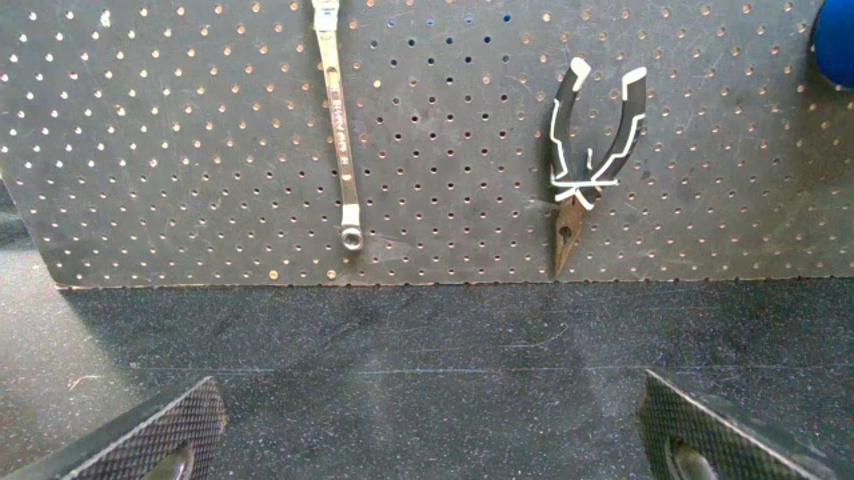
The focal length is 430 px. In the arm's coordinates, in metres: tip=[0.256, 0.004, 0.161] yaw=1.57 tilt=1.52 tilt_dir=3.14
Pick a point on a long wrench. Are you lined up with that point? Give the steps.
Long wrench: at (339, 120)
Going straight down, the gripper lands: below the picture
Error right in the picture ≈ -0.070 m
Error up in the picture ≈ 0.238 m
Picture right, in the arm's axes = (cos(yaw), sin(yaw)) = (cos(1.57), sin(1.57)) = (0.001, 1.000)
Picture up, in the arm's axes = (-sin(yaw), cos(yaw)) = (-1.000, 0.001)
Move = error right × picture right + error up × picture up = -0.070 × (0.001, 1.000) + 0.238 × (-1.000, 0.001) = (-0.238, -0.070) m
New position = tip + move = (0.256, 0.004) + (-0.238, -0.070) = (0.018, -0.066) m
Distance to move = √((-0.238)² + (-0.070)²) = 0.248 m
Lined up (within 0.02 m)? 0.248 ≥ 0.02, so no
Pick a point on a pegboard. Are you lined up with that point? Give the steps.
Pegboard: at (175, 159)
Going straight down, the gripper lands: below the picture
Error right in the picture ≈ -0.206 m
Error up in the picture ≈ 0.246 m
Picture right, in the arm's axes = (cos(yaw), sin(yaw)) = (cos(1.57), sin(1.57)) = (0.001, 1.000)
Picture up, in the arm's axes = (-sin(yaw), cos(yaw)) = (-1.000, 0.001)
Move = error right × picture right + error up × picture up = -0.206 × (0.001, 1.000) + 0.246 × (-1.000, 0.001) = (-0.246, -0.206) m
New position = tip + move = (0.256, 0.004) + (-0.246, -0.206) = (0.010, -0.202) m
Distance to move = √((-0.246)² + (-0.206)²) = 0.321 m
Lined up (within 0.02 m)? 0.321 ≥ 0.02, so no
